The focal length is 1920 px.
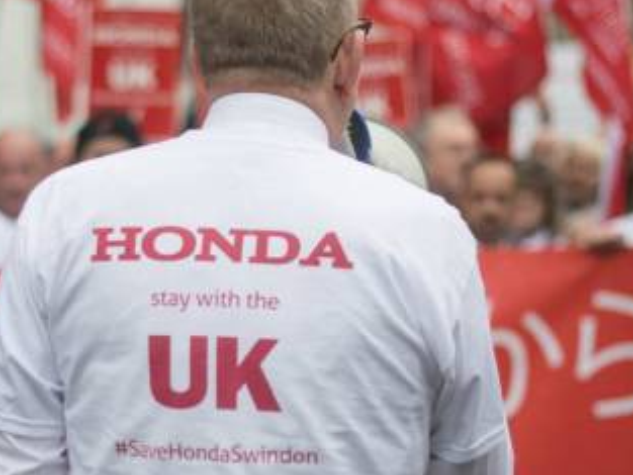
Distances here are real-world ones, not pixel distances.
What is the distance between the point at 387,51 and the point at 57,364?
7980mm

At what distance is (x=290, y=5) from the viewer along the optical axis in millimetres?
2772

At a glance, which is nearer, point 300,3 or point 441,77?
point 300,3

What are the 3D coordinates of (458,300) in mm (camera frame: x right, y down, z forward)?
(205, 91, 2795)

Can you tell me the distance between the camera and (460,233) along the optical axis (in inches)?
111

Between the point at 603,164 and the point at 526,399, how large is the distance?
4049 millimetres

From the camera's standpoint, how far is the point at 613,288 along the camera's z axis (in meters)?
6.50

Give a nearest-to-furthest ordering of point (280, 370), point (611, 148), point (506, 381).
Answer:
point (280, 370), point (506, 381), point (611, 148)

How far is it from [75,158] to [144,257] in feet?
15.2

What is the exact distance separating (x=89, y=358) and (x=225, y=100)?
0.43 metres

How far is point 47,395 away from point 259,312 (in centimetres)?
38

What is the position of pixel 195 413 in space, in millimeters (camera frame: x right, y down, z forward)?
(-172, 250, 2720)

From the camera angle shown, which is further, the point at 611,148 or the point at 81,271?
the point at 611,148

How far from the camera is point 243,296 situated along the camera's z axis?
2.71 m

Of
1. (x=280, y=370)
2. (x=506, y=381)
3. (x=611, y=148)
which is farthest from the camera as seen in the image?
(x=611, y=148)

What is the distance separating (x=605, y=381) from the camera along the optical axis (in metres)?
6.44

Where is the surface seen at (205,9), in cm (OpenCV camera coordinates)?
(-16, -34, 282)

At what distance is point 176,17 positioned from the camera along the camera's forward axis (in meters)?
10.4

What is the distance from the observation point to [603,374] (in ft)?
21.1

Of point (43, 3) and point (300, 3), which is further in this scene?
point (43, 3)

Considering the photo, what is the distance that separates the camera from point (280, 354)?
2705 millimetres

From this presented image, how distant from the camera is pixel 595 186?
9.92 metres

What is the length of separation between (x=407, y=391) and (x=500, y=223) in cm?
428
